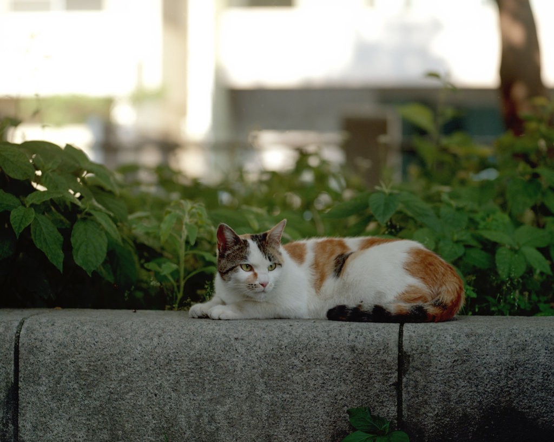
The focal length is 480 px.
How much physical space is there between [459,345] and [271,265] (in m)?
0.85

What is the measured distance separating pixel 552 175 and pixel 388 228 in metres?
0.93

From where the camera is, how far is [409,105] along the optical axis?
4238mm

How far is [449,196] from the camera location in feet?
9.64

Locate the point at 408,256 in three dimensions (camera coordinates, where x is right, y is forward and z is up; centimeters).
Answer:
(59, 216, -16)

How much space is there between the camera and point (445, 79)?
154 inches

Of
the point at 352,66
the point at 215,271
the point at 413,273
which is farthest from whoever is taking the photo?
the point at 352,66

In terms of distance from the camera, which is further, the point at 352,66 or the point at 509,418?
the point at 352,66

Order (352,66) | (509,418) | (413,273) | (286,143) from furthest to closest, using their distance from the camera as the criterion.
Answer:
(352,66) → (286,143) → (413,273) → (509,418)

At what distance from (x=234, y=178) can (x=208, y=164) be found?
2.99 m

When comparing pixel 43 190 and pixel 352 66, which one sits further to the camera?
pixel 352 66

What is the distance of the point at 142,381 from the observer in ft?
6.11

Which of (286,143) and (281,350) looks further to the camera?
(286,143)

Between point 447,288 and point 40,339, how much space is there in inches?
66.5

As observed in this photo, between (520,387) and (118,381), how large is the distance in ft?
4.94

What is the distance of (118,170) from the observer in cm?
407

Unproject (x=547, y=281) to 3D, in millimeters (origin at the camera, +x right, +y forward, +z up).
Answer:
(1481, 2637, -332)

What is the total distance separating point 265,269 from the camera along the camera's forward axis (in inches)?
85.4

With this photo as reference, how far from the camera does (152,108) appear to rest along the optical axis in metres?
10.1

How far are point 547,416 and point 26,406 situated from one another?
6.45ft

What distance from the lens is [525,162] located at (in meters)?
3.24

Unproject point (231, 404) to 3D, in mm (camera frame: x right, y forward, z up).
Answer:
(-174, 1834, -701)

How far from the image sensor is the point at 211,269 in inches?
100.0
